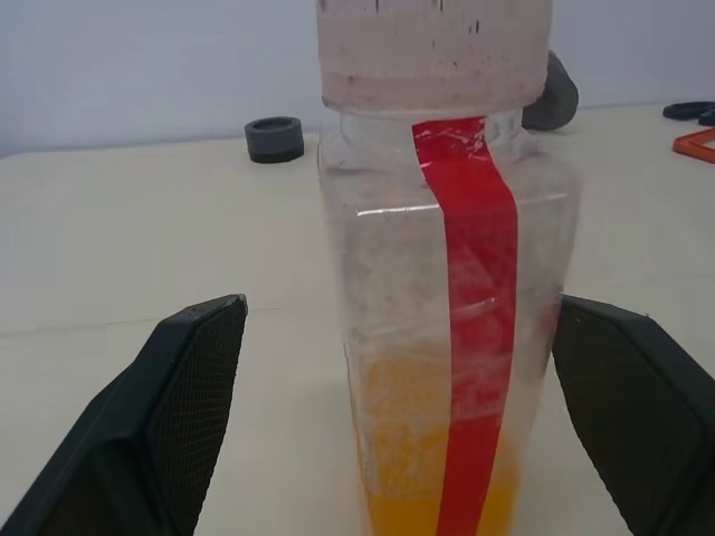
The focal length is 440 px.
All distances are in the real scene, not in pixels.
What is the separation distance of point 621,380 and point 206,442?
0.071 meters

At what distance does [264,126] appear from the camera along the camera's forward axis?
0.509m

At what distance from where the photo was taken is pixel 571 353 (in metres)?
0.084

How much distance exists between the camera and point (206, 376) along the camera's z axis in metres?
0.076

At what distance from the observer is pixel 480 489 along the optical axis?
93 millimetres

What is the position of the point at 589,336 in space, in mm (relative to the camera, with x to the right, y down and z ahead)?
(43, 13, 81)

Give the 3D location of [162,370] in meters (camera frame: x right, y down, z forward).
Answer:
(-0.029, 0.015, 0.065)

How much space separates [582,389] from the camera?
0.083 meters

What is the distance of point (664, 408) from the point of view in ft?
0.208

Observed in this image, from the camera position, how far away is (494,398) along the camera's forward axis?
0.280 ft

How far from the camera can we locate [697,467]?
2.32 inches

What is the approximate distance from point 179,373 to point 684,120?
2.132 feet

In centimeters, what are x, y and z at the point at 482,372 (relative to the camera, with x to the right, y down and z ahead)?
(2.3, 2.0, 8.3)

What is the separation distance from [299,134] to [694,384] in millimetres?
465

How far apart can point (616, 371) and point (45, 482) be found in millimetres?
85

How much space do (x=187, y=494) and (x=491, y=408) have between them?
56mm

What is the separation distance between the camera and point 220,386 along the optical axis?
8.4 cm
